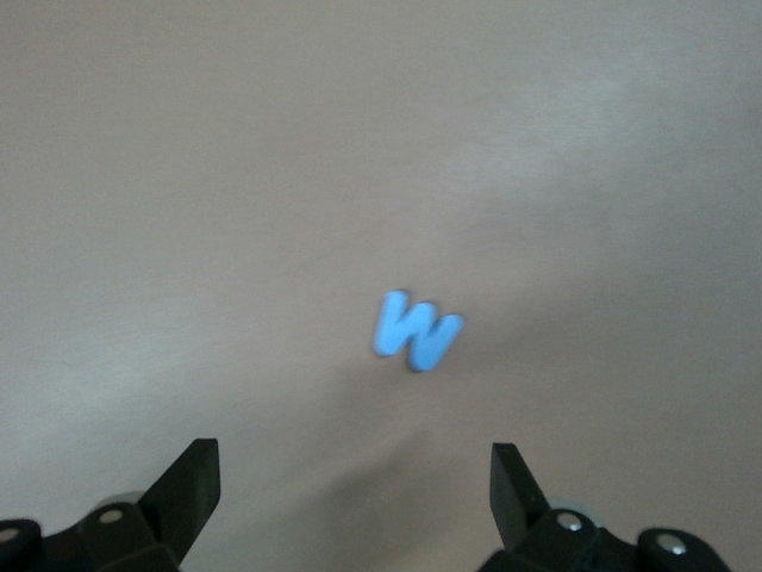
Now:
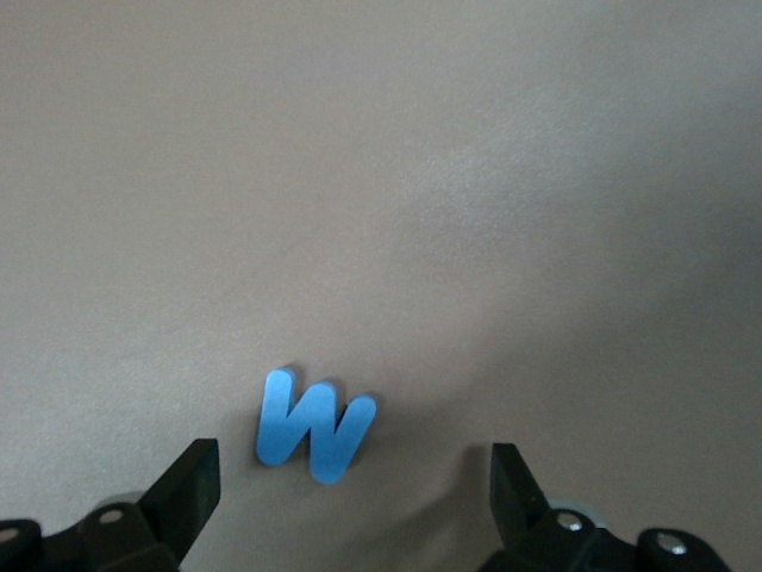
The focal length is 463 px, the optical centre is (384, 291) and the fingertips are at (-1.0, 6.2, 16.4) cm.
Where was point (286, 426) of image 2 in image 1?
[397, 329]
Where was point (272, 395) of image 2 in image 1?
[388, 308]
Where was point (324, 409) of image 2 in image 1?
[424, 320]
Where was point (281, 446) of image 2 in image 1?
[392, 342]
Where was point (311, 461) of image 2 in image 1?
[413, 354]
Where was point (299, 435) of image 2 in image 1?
[406, 336]
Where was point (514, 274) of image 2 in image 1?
[562, 241]
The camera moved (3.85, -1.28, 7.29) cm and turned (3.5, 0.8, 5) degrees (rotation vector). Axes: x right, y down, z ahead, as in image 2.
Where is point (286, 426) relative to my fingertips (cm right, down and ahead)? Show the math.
Same point in image 1: (397, 329)
Lens distortion: small
Without the rotation = (397, 329) rotated by (-3.5, -0.8, -5) degrees = (395, 357)
Shift in x = 395 − 286 = 109 px
Pixels from centre = 395 − 384 = 11 px
Depth = (focal length × move right − pixels from centre × move ahead) ÷ shift = (463 × 3.85 − 11 × 7.29) ÷ 109 = (1782.55 − 80.19) ÷ 109 = 1702.36 ÷ 109 = 15.6 cm
Right of the camera = (x − centre x) × depth ÷ focal length = (286 − 384) × 15.6 ÷ 463 = -3.3 cm
Down from the camera = (y − centre y) × depth ÷ focal length = (426 − 291) × 15.6 ÷ 463 = 4.5 cm
Offset = (right, down, depth) − fingertips = (-3.3, 4.5, 15.6) − (-1.0, 6.2, 16.4) = (-2.3, -1.7, -0.8) cm
Between the fingers? maybe
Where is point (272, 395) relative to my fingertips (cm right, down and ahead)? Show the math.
Same point in image 1: (388, 308)
Lens distortion: small
Without the rotation = (388, 308) rotated by (-3.5, -0.8, -5) degrees = (384, 336)
Shift in x = 384 − 272 = 112 px
Pixels from centre = 384 − 384 = 0 px
Depth = (focal length × move right − pixels from centre × move ahead) ÷ shift = (463 × 3.85 − 0 × 7.29) ÷ 112 = (1782.55 − 0) ÷ 112 = 1782.55 ÷ 112 = 15.9 cm
Right of the camera = (x − centre x) × depth ÷ focal length = (272 − 384) × 15.9 ÷ 463 = -3.8 cm
Down from the camera = (y − centre y) × depth ÷ focal length = (395 − 291) × 15.9 ÷ 463 = 3.6 cm
Offset = (right, down, depth) − fingertips = (-3.8, 3.6, 15.9) − (-1.0, 6.2, 16.4) = (-2.8, -2.6, -0.5) cm
Between the fingers? no
